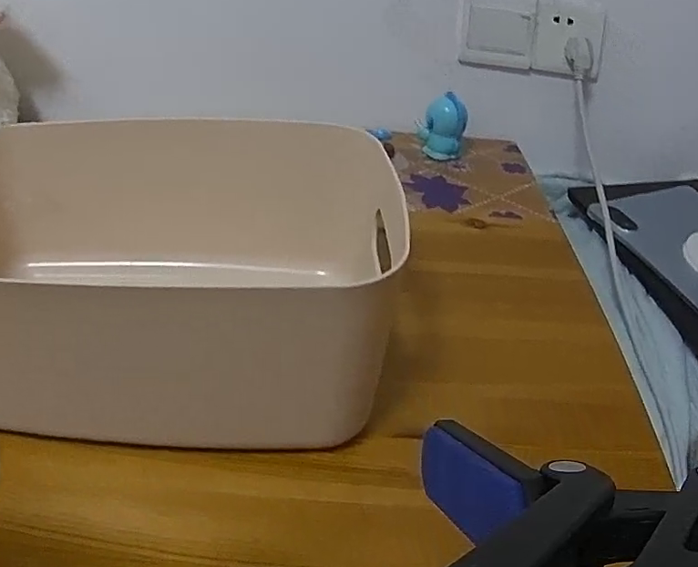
- is the point at [91, 527] more distant from the lens than the point at [405, 440]
(yes/no)
- no
- Find the distance between the point at [642, 127] and the camera. Roughly is fine.
- about 79 centimetres
- What depth would a depth sensor at the camera report for the point at [129, 535]? Roughly is fine.
- about 31 centimetres
- Say which is more distant from the camera: the point at [107, 551] or the point at [385, 421].
- the point at [385, 421]
- Give the depth of the point at [34, 524] relative to the camera. Roughly is fine.
- about 30 centimetres
- dist the point at [385, 421] to the point at [642, 127]? Roughly is fine.
- about 59 centimetres
